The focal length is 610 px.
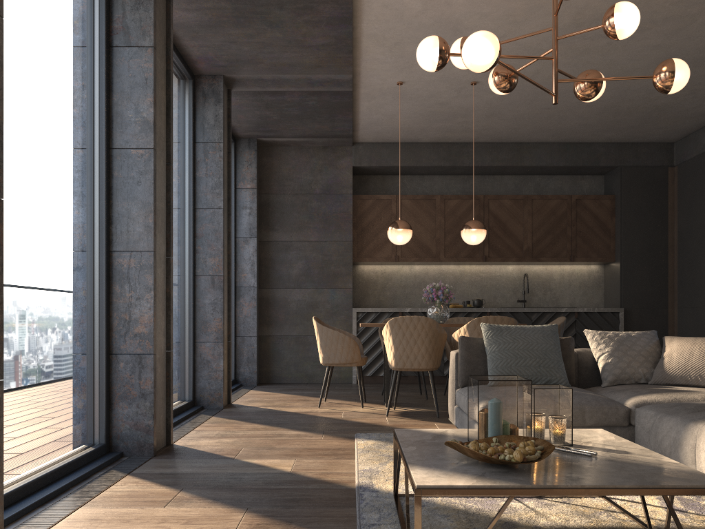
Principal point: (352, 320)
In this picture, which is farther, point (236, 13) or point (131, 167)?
point (236, 13)

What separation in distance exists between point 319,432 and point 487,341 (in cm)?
134

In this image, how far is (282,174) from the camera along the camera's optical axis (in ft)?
25.3

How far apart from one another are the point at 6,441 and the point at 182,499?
774 millimetres

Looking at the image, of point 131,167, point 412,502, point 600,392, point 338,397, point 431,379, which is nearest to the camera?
point 412,502

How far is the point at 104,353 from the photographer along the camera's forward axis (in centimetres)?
350

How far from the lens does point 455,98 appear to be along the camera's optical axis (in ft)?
20.3

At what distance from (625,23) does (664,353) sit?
2.04 metres

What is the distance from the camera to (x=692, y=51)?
5103 mm

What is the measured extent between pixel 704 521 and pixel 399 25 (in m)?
3.94

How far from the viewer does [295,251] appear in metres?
7.71

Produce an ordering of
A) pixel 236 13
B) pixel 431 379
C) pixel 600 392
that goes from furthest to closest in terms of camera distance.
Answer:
pixel 431 379 → pixel 236 13 → pixel 600 392

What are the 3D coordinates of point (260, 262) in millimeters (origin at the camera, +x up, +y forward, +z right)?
(738, 7714, -1166)

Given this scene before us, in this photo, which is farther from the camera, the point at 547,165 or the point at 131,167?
the point at 547,165

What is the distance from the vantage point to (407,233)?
18.6ft

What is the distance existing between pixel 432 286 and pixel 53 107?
11.8 feet

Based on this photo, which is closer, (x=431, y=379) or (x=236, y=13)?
(x=236, y=13)

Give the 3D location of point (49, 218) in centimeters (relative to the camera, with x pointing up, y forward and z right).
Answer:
(49, 293, -146)

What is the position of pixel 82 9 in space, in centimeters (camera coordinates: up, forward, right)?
(168, 330, -146)

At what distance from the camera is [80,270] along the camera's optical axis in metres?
3.26

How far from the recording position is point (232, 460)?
137 inches

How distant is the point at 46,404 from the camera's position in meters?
2.90

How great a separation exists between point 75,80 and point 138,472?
2.09 m
